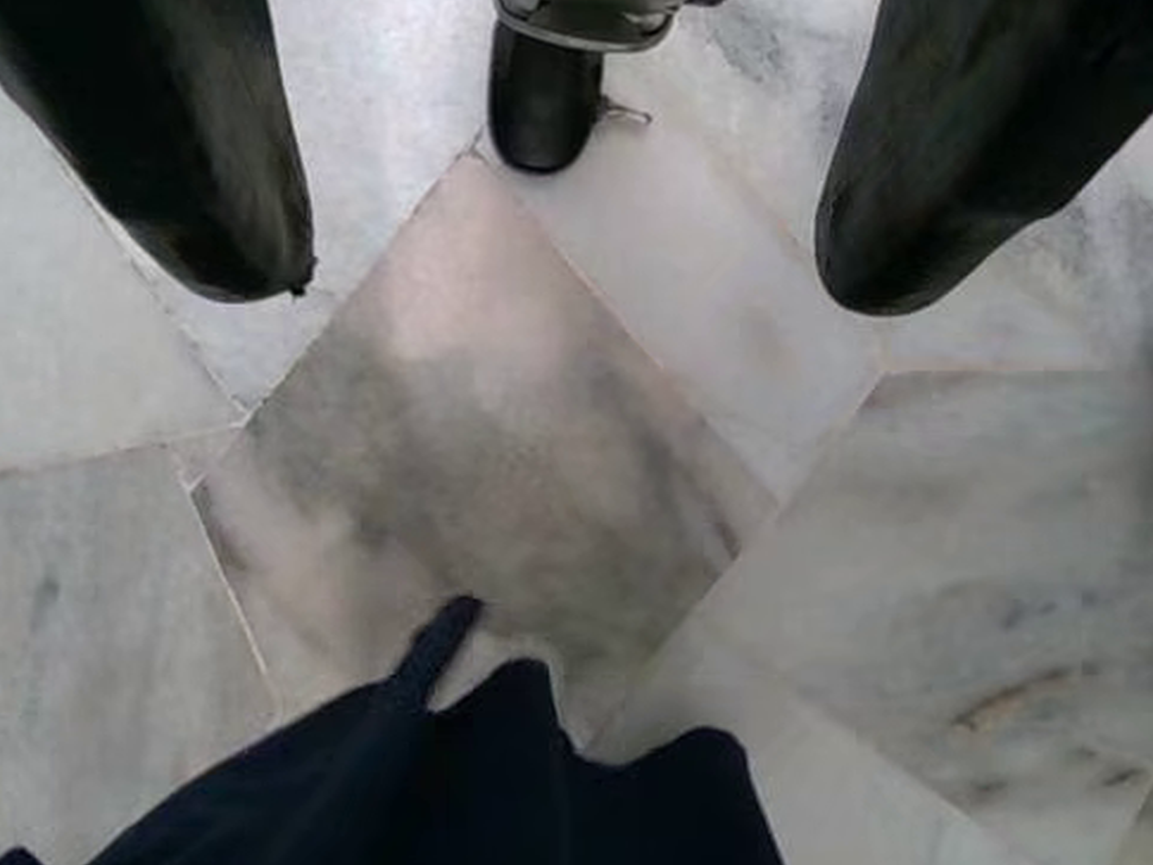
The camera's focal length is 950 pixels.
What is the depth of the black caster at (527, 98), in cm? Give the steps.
Physical size ≈ 6.7 cm
Endpoints: (488, 96), (599, 104)
Apparent size = sqrt((599 - 488)^2 + (104 - 96)^2) = 111 px
Depth = focal length * physical size / apparent size = 950 * 6.7 / 111 = 57.3 cm
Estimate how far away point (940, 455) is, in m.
0.638
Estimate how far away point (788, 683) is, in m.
0.639
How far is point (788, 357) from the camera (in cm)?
63.1
